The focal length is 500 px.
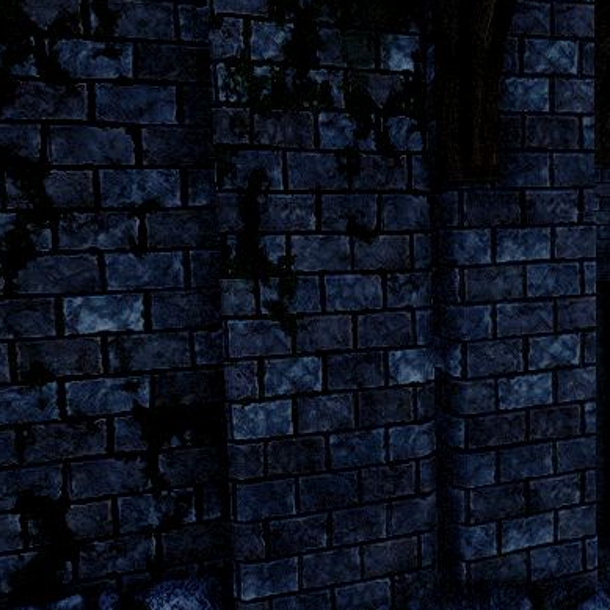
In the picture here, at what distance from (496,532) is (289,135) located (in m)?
2.21

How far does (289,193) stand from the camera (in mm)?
2212

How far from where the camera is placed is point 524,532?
8.52 feet

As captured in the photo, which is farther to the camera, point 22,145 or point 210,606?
point 210,606

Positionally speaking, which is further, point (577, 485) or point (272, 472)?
point (577, 485)

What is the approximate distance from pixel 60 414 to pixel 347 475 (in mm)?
1355

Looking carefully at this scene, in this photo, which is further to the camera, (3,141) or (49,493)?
(49,493)

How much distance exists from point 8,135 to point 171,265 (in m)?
0.89

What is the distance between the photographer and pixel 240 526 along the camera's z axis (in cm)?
236

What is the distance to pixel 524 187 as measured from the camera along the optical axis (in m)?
2.38

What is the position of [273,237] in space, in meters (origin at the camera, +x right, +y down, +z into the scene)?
(-0.13, -0.30, 2.22)

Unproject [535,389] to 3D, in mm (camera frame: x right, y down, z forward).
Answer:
(1189, 432, 2519)

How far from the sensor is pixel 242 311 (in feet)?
7.35

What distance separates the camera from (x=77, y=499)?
251 cm

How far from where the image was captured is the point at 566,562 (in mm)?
2660

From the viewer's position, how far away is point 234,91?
2.13m

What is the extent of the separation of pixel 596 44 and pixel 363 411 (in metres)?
2.83

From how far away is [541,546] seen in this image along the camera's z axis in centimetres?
262

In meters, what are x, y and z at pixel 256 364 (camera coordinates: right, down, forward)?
(-0.21, 0.26, 2.28)

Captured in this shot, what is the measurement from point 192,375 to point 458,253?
1.43 metres

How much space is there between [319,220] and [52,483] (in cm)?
173
